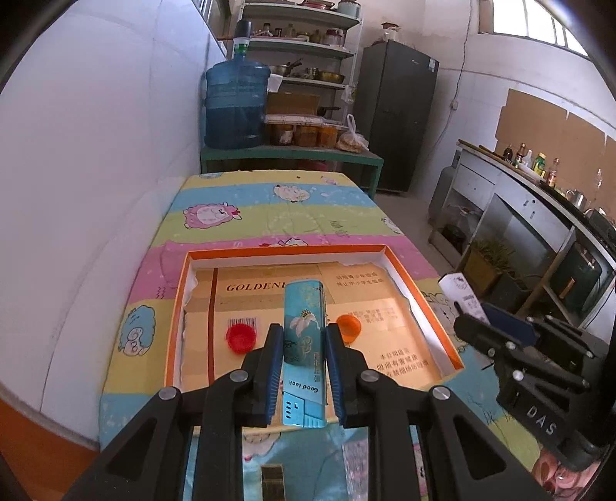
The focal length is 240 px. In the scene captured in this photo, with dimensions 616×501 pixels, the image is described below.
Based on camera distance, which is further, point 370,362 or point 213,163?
point 213,163

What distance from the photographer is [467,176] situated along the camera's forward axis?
1087mm

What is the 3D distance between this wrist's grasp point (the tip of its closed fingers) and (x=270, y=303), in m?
0.155

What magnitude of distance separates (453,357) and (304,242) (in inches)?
11.16

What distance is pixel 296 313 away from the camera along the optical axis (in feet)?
0.420

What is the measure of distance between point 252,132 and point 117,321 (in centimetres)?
88.6

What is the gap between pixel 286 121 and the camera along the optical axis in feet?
2.854

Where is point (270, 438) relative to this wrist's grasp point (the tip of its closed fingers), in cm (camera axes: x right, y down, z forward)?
(-3.0, 11.3, 3.6)

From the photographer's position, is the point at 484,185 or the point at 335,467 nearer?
the point at 335,467

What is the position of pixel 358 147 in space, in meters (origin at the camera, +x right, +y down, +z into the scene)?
(0.244, -0.560, 0.964)

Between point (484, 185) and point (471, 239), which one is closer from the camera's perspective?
point (484, 185)

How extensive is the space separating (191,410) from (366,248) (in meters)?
0.335

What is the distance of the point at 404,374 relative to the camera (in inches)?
9.04

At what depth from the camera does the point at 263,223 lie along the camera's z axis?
1.420 feet

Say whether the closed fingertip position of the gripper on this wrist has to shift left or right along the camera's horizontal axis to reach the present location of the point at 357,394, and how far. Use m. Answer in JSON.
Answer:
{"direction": "right", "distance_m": 0.019}

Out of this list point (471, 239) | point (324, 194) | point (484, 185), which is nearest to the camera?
point (324, 194)

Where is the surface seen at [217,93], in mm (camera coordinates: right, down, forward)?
(-343, -687, 689)

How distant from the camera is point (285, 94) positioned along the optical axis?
0.843m

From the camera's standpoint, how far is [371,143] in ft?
5.794

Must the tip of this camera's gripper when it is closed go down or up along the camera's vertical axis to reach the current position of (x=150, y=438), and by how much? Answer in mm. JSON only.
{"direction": "down", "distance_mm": 18}

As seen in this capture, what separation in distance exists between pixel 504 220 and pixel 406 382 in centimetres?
147.7

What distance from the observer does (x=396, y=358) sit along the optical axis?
244 millimetres

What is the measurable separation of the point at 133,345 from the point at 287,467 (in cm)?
20.9

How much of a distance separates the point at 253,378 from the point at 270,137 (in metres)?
1.048

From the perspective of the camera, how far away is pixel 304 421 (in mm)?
100

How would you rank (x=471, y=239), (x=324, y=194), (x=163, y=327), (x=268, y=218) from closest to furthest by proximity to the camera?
(x=163, y=327) < (x=268, y=218) < (x=324, y=194) < (x=471, y=239)

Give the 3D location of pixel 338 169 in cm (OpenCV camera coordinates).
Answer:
(36.0, -105.0, 233.3)
